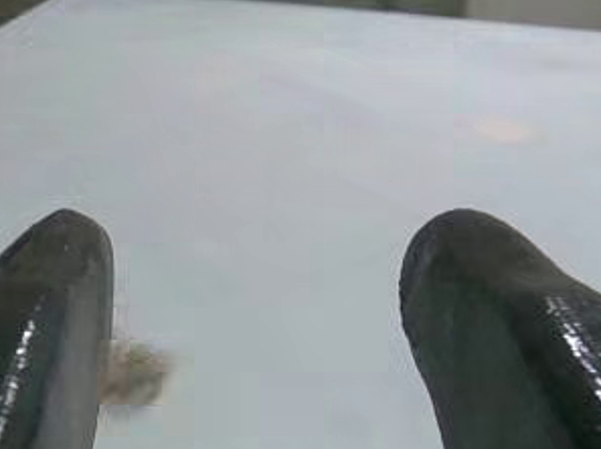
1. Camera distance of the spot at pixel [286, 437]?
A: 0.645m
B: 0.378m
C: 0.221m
C
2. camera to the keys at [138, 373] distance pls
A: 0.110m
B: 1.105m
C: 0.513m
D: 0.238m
D
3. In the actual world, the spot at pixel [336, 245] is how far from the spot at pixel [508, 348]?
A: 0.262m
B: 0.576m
A
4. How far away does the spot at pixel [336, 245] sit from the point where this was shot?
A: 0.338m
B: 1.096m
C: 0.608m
A
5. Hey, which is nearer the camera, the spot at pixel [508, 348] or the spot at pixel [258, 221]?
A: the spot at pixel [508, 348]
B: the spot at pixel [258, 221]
A
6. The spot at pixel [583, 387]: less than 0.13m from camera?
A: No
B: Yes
B
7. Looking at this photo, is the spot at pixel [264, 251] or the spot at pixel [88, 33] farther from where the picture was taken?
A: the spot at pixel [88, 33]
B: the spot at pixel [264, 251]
A
